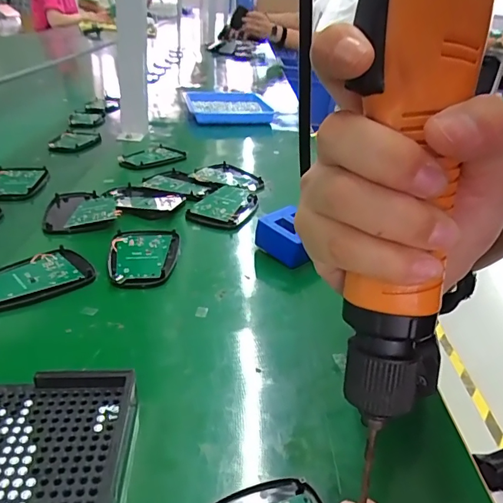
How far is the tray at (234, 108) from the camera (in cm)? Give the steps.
Edges: (187, 107), (272, 108)
Actual size ≈ 17.7 cm
Apparent size = √((272 − 187)² + (108 − 107)²) = 85 px
Focal length ≈ 450 px
Depth = focal length × actual size ÷ apparent size = 450 × 17.7 ÷ 85 = 93.7 cm
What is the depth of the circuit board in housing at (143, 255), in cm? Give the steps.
Edges: (107, 259), (177, 259)
Actual size ≈ 6.5 cm
Apparent size = 177 − 107 = 70 px
Depth = focal length × actual size ÷ apparent size = 450 × 6.5 ÷ 70 = 41.8 cm
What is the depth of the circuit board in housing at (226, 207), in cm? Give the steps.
Edges: (194, 203), (252, 215)
Actual size ≈ 6.8 cm
Apparent size = √((252 − 194)² + (215 − 203)²) = 59 px
Depth = focal length × actual size ÷ apparent size = 450 × 6.8 ÷ 59 = 51.9 cm
